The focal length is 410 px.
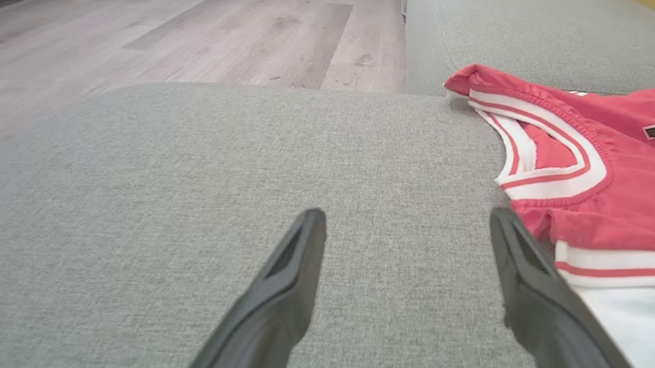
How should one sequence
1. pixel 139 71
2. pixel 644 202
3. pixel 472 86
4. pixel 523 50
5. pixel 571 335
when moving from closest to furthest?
pixel 571 335 < pixel 644 202 < pixel 472 86 < pixel 523 50 < pixel 139 71

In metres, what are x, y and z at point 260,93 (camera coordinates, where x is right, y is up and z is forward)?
(-0.057, 0.080, 0.382)

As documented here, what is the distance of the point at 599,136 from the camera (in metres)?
0.264

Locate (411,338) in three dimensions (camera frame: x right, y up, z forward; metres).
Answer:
(0.033, -0.062, 0.160)

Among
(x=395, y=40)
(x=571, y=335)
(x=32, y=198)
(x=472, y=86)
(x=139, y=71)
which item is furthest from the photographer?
(x=395, y=40)

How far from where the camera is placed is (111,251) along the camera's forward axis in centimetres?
21.7

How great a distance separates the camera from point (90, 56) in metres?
1.504

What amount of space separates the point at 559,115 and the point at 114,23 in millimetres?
1930

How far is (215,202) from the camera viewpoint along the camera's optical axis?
0.242 metres

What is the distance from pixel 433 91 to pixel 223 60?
106.1 cm

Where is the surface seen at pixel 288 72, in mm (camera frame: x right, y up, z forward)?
(-121, 367, 1404)

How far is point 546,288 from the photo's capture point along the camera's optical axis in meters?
0.071

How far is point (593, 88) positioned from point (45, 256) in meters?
0.573

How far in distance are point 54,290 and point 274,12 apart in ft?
6.510

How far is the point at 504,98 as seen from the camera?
313 mm

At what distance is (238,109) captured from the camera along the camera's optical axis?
349mm

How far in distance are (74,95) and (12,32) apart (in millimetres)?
730

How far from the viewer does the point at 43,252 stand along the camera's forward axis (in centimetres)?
22.3

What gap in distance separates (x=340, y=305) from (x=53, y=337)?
0.368 feet

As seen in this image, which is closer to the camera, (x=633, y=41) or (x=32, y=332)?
(x=32, y=332)

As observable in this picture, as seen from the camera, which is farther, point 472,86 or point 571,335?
point 472,86

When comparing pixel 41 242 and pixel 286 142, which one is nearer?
pixel 41 242

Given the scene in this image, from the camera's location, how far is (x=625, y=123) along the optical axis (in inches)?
10.76
